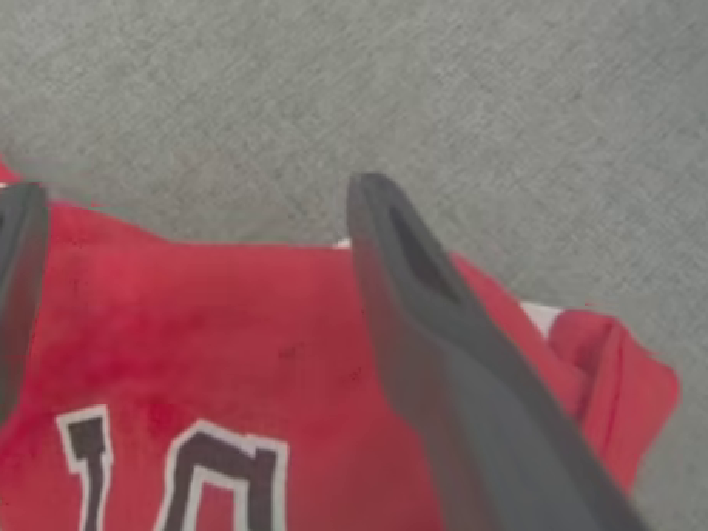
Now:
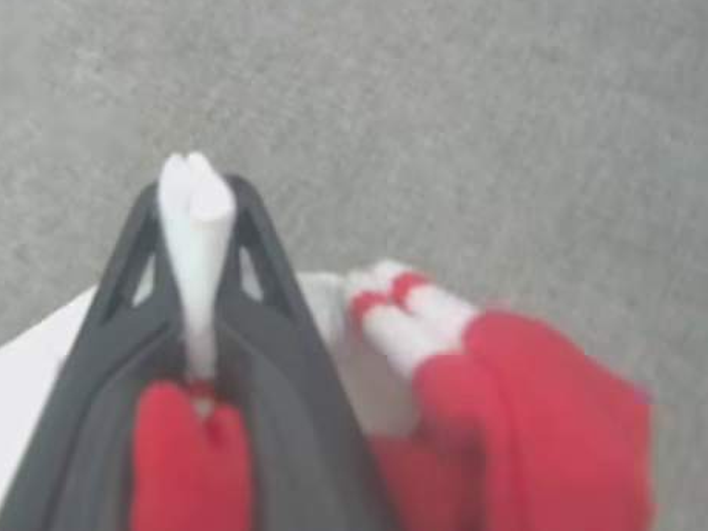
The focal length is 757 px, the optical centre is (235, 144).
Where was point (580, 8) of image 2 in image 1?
out of view
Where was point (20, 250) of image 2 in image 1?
out of view
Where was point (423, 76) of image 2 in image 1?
out of view
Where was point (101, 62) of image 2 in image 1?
out of view
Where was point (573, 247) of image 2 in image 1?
out of view
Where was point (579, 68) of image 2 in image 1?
out of view
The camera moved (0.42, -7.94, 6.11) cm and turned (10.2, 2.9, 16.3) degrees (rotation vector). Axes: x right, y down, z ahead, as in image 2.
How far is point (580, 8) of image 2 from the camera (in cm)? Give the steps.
In image 1: out of view, so can't triangulate
Depth ≈ 22.1 cm
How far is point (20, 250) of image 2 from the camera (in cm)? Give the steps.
In image 1: out of view, so can't triangulate
Depth ≈ 19.9 cm
